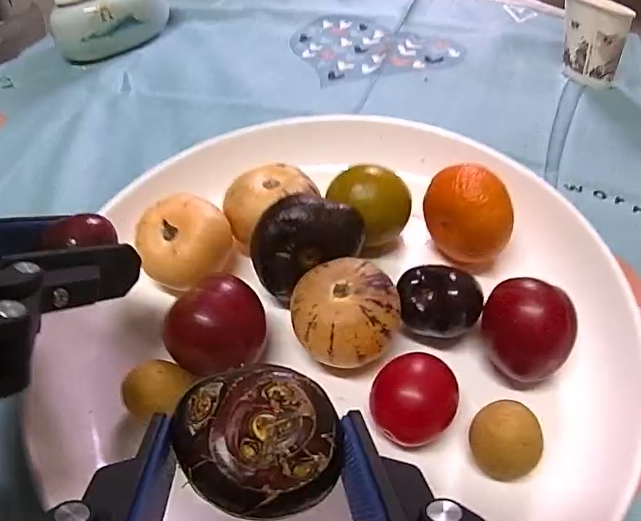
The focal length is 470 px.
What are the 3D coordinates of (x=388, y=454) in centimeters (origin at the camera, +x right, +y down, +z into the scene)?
(2.7, 7.0, 16.1)

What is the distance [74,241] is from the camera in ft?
0.465

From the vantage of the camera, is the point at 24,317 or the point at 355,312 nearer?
the point at 24,317

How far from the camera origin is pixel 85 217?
0.147 m

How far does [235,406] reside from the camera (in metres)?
0.104

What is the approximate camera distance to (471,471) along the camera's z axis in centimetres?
15.4

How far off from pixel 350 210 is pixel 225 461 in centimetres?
11.7

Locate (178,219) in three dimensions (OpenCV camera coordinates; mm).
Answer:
(-62, -19, 198)

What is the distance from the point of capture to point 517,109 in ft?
1.072

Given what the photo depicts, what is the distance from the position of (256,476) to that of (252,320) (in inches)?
3.02

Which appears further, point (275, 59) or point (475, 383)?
point (275, 59)

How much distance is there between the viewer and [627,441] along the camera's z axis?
13.4 centimetres

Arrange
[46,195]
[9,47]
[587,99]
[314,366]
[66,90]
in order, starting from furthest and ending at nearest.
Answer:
1. [9,47]
2. [66,90]
3. [587,99]
4. [46,195]
5. [314,366]

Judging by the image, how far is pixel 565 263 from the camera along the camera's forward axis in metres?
0.199

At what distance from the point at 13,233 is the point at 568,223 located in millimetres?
232

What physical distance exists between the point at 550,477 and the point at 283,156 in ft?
0.661

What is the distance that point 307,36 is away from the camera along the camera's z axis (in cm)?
42.6

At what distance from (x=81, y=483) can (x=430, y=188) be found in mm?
188

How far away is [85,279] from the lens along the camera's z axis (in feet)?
0.395

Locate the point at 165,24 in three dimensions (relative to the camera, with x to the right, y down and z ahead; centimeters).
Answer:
(-16.9, -27.9, 47.5)

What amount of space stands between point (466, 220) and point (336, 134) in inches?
3.70

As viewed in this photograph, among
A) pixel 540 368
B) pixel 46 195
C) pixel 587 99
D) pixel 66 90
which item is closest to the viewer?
pixel 540 368

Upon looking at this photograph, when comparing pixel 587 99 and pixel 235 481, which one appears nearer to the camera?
pixel 235 481
